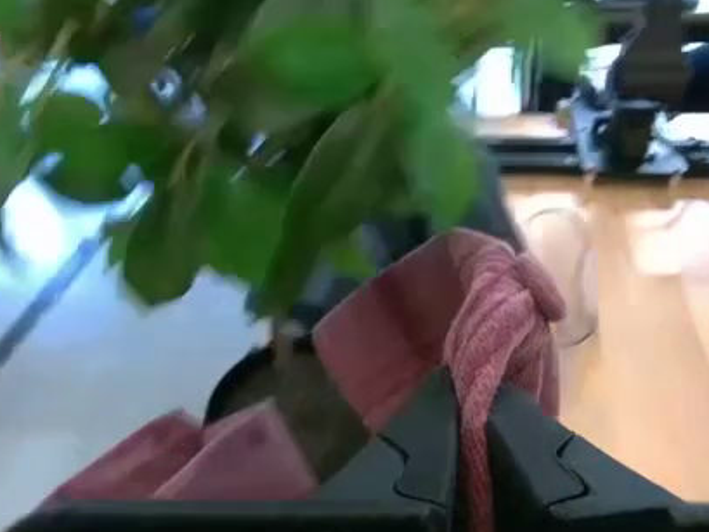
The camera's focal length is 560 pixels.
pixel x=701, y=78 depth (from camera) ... 55.9 in.
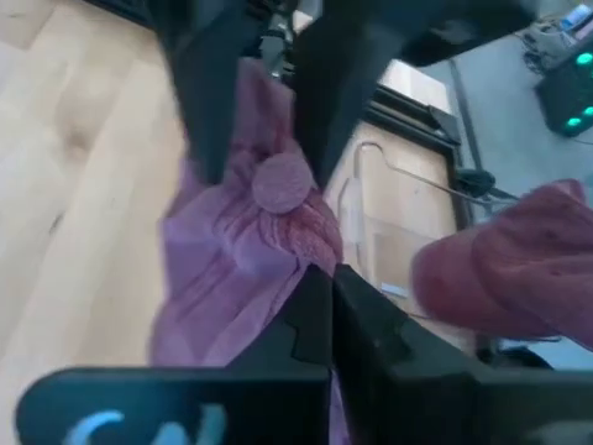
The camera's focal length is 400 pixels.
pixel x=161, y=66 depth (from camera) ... 18.4 in.
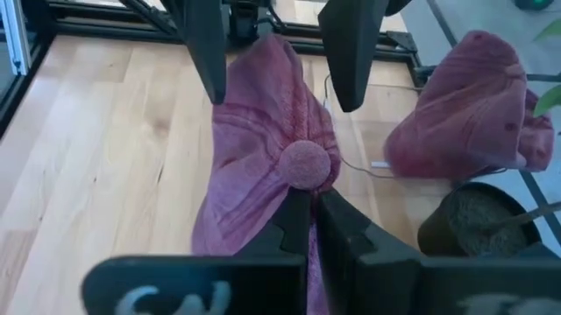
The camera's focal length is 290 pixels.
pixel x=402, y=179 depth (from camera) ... 18.8 in.
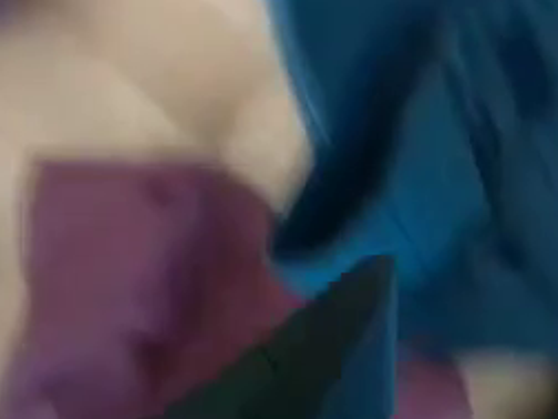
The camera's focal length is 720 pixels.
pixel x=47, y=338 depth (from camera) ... 10.5 in.
